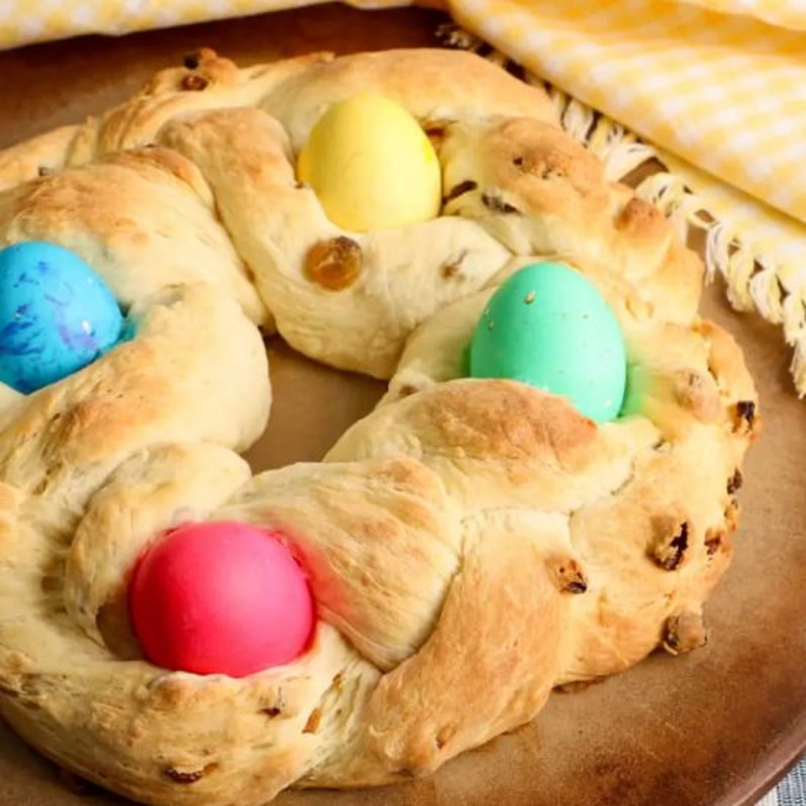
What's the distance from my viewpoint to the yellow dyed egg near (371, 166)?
24.9 inches
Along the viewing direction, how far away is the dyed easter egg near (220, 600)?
20.8 inches
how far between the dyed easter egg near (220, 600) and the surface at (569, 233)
7.1 inches
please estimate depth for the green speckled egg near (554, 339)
23.0 inches
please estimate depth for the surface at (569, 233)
25.1 inches
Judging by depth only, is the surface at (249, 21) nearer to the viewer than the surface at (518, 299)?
No
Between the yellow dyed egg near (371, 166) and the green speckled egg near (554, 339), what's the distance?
3.6 inches
